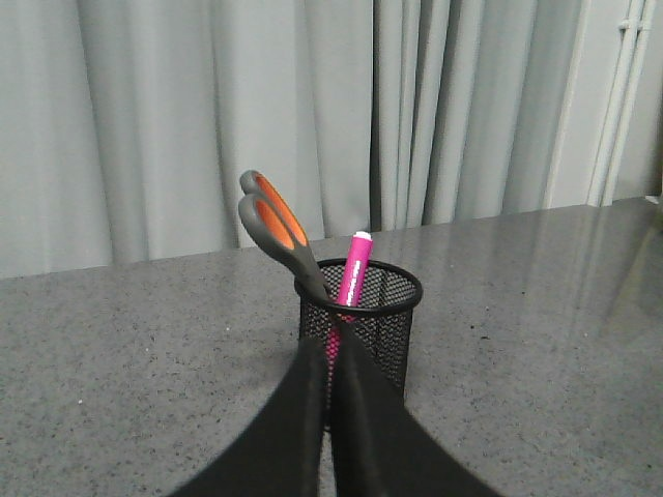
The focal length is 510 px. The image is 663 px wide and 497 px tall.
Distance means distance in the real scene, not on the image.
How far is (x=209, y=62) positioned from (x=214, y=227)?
19.9cm

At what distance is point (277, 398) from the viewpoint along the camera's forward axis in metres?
0.085

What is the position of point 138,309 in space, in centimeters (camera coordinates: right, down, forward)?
(-18.7, 7.8, 49.5)

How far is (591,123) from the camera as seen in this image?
98.7 centimetres

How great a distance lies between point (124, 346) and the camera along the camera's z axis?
43.3cm

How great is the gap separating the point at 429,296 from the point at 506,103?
44.4 cm

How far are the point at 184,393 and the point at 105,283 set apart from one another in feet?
0.722

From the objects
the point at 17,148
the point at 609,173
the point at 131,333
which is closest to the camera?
the point at 131,333

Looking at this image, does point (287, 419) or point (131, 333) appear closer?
point (287, 419)

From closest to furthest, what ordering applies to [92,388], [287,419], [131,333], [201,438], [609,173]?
[287,419]
[201,438]
[92,388]
[131,333]
[609,173]

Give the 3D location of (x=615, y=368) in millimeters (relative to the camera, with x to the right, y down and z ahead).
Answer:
(247, 122, 450)

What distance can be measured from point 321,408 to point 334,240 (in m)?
0.639

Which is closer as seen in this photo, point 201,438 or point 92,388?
point 201,438

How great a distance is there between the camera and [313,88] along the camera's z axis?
687mm

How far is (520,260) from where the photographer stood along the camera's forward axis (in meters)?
0.694

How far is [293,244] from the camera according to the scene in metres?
0.321

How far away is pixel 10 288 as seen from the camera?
516 millimetres

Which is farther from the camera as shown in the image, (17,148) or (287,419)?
(17,148)

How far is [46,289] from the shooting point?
20.52 inches

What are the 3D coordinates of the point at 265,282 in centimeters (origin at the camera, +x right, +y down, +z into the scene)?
(-7.4, 6.1, 57.1)

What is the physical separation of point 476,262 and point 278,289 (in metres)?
0.276

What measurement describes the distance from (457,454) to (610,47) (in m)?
0.898

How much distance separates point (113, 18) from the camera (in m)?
0.537
